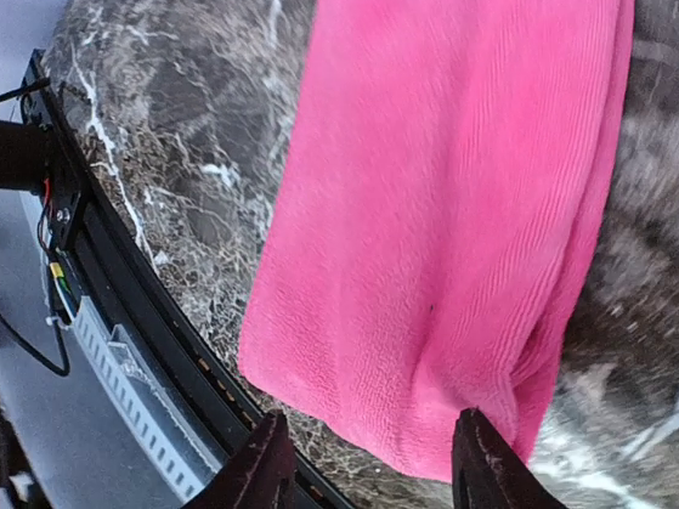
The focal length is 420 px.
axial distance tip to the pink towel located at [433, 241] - 63mm
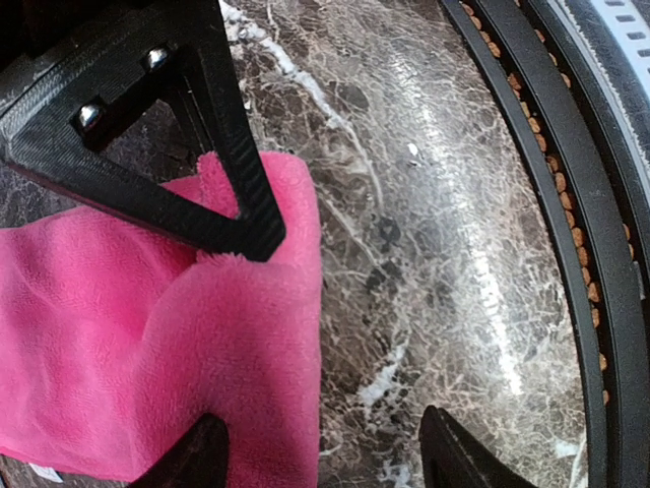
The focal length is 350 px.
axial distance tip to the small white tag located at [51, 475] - 10mm
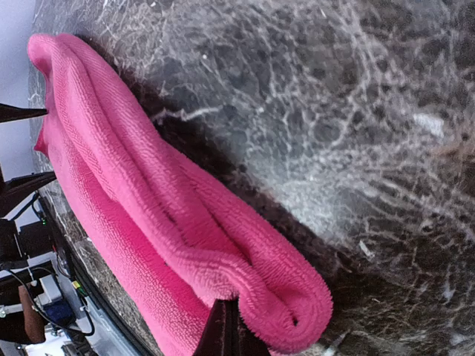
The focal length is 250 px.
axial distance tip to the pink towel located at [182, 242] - 7mm
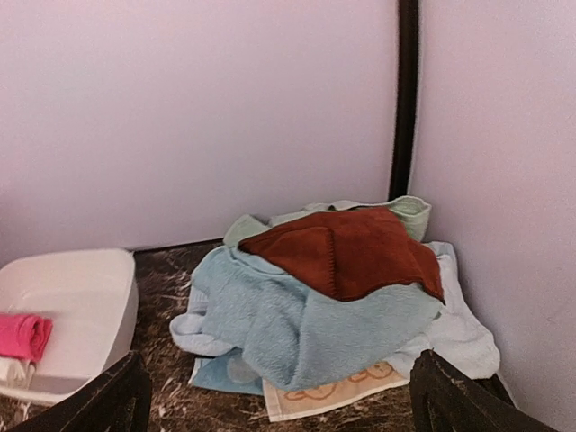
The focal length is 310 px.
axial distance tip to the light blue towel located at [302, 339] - 144mm
